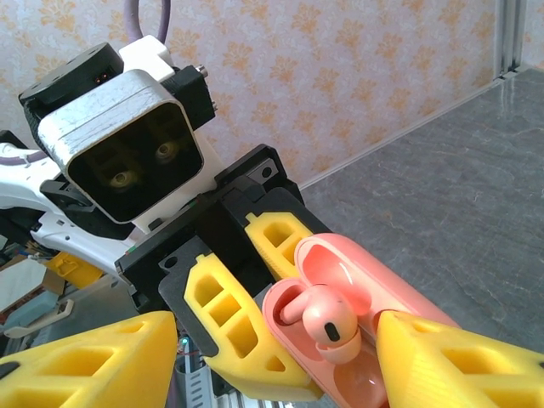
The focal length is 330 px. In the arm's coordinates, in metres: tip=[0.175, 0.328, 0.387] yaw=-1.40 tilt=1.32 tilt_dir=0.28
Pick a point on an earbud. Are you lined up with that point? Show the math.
Earbud: pixel (331, 323)
Going straight down, the gripper lands at: (296, 348)
Gap right in the picture ≈ 0.016 m
Gap up in the picture ≈ -0.003 m
Picture right, in the arm's axes = (cos(yaw), sin(yaw)) = (cos(-1.40), sin(-1.40)) = (0.170, -0.985)
Picture up, in the arm's axes = (-sin(yaw), cos(yaw)) = (0.985, 0.170)
Move = gap right × picture right + gap up × picture up = 0.016 × (0.170, -0.985) + (-0.003) × (0.985, 0.170) = (0.000, -0.016) m
New position = tip + move = (0.175, 0.328) + (0.000, -0.016) = (0.175, 0.312) m
Length of the move = √(0.000² + (-0.016)²) = 0.016 m
Lined up (within 0.02 m)? 0.016 < 0.02, so yes
